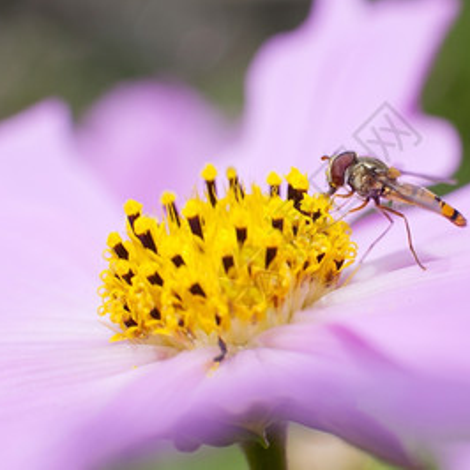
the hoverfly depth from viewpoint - 0.10 m
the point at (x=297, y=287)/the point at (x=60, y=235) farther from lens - the point at (x=60, y=235)
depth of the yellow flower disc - 0.10 m
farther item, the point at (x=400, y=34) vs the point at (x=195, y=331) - the point at (x=400, y=34)
